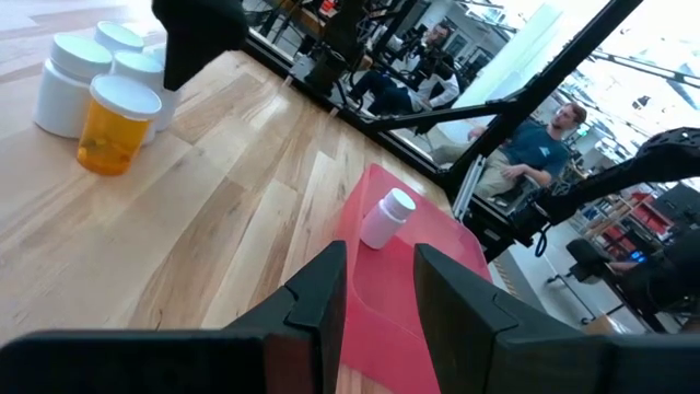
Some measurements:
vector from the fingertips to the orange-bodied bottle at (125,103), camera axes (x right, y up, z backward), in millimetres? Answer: -172, 88, -141
